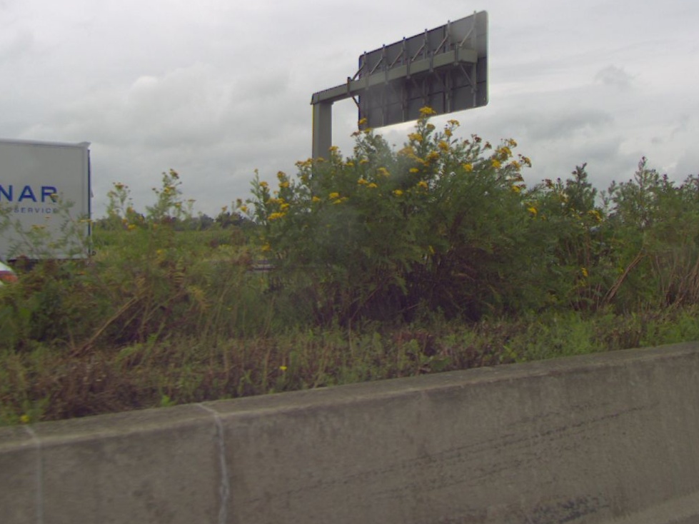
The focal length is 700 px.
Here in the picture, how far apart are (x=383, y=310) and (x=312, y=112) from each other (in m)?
25.4

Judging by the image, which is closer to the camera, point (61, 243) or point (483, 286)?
point (61, 243)

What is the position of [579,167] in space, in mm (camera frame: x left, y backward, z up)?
(-1824, -5896, 739)

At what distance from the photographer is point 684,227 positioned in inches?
276

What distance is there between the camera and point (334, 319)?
4.07 meters

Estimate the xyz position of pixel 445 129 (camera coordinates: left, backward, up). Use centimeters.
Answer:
(-66, -503, 90)

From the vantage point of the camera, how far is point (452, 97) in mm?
23839

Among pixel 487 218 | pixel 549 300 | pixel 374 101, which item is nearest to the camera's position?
pixel 487 218

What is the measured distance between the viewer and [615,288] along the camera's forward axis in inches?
247

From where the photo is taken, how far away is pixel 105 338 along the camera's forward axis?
3537mm

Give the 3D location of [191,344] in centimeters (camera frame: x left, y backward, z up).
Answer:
(79, -347, -40)

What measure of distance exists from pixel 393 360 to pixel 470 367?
58 cm

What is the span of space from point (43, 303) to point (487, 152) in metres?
3.40

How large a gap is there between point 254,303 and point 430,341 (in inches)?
46.2

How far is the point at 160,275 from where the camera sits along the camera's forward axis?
359cm

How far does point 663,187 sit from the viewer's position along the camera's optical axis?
6.81 meters

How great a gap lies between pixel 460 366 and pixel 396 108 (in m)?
24.1

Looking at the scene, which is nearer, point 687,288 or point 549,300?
point 549,300

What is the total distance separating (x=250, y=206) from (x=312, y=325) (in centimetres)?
88

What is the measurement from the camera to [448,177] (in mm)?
5252

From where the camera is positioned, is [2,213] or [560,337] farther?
[560,337]

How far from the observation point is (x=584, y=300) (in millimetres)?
5688

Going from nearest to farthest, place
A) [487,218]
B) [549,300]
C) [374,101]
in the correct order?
[487,218]
[549,300]
[374,101]
